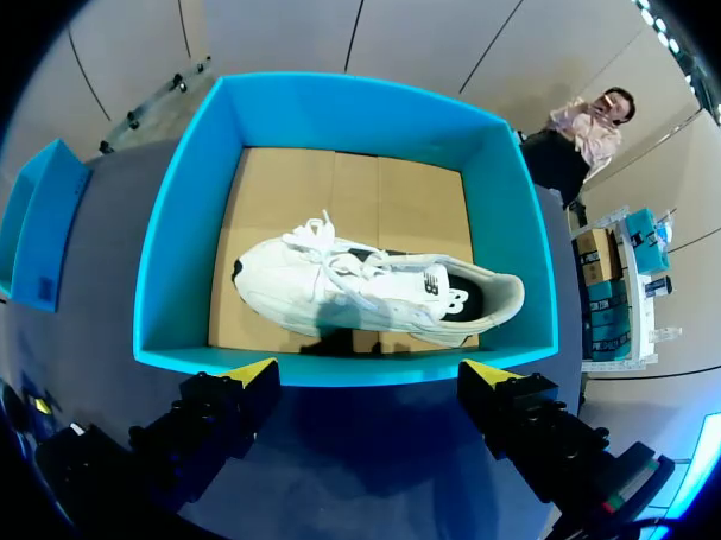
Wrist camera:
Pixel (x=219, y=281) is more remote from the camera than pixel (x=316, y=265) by 0.045 m.
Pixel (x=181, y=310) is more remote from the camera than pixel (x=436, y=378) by 0.036 m.
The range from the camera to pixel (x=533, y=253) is 0.227 m.
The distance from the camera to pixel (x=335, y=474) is 0.239 m.
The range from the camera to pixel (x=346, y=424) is 0.261 m.
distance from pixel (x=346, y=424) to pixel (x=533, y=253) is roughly 0.295 m
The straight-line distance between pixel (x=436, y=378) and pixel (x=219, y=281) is 0.260 m.
